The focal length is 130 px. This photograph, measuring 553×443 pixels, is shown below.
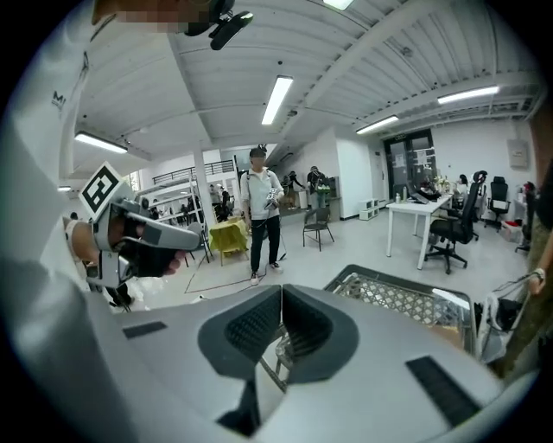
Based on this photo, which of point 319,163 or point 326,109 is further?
point 319,163

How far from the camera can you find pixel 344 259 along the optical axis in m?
1.817

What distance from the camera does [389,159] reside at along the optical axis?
12.999 ft

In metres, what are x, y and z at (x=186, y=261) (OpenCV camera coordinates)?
(-1.974, 0.851, 2.272)

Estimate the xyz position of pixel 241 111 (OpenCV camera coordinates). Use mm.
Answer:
(-837, -2275, 2176)

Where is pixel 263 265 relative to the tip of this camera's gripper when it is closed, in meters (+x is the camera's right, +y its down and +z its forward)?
(-0.281, 0.671, 1.930)

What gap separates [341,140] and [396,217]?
277.4 centimetres

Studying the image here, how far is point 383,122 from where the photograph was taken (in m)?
2.127

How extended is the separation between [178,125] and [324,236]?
12.873 ft

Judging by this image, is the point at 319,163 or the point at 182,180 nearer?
the point at 182,180

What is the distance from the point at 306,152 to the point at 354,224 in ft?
10.492

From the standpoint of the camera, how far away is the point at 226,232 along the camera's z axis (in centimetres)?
216.1

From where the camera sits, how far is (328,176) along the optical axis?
3865 mm

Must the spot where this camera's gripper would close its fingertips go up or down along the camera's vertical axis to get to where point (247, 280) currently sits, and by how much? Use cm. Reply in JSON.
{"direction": "down", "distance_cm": 78.6}

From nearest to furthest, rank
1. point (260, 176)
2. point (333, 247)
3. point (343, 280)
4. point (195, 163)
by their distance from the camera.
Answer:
1. point (343, 280)
2. point (260, 176)
3. point (333, 247)
4. point (195, 163)

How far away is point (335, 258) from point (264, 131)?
145.54 inches

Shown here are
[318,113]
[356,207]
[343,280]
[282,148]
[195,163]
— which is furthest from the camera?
[282,148]

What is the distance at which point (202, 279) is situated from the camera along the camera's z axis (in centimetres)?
178.2

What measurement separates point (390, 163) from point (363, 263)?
4.813 m

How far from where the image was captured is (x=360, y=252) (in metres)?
1.900

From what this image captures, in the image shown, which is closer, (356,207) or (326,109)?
(326,109)

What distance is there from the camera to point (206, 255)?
7.720ft

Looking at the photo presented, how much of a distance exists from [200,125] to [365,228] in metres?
4.241

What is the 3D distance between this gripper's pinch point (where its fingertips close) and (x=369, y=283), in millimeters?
617

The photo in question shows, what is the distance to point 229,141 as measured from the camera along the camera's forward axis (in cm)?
327.2

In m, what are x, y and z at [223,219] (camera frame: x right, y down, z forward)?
(-1.936, -0.040, 4.100)

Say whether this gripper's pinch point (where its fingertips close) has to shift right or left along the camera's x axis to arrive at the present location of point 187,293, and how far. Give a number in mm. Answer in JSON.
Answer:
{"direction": "left", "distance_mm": 1313}
